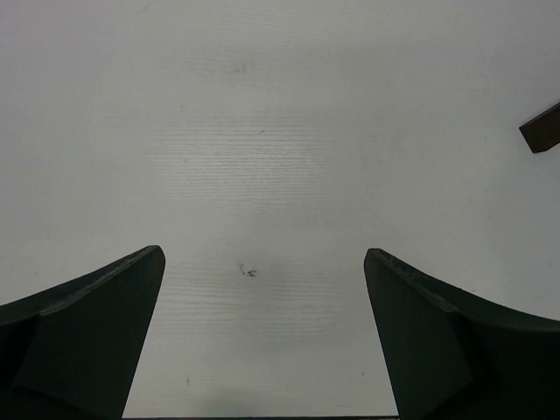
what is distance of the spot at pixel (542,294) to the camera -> 0.33 m
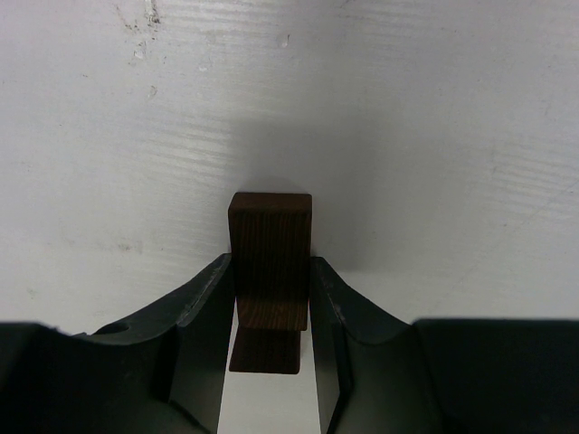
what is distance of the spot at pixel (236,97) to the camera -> 0.12 m
